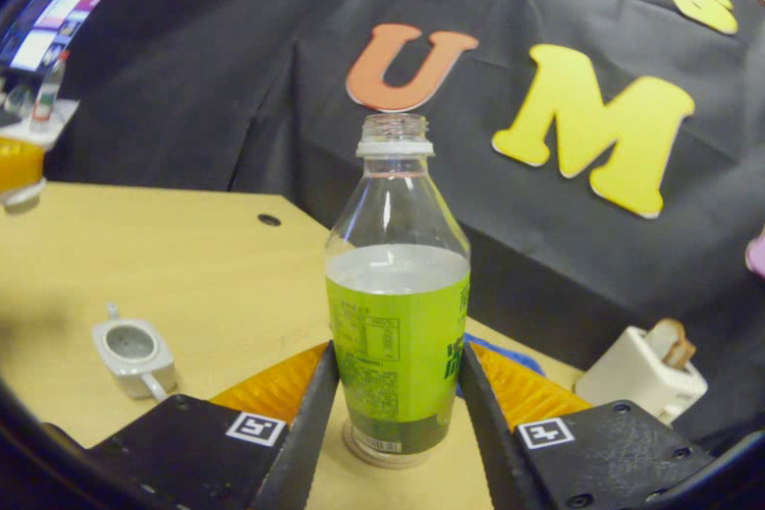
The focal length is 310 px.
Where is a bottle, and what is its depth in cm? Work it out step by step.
Pixel: (397, 248)
Opposite edges: (327, 290), (467, 290)
Apparent size = 467 - 327 = 140 px
Physical size ≈ 5.2 cm
Depth = focal length · physical size / apparent size = 310 · 5.2 / 140 = 11.5 cm
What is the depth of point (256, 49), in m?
0.788
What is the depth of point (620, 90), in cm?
47.0
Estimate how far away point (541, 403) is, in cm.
7.9
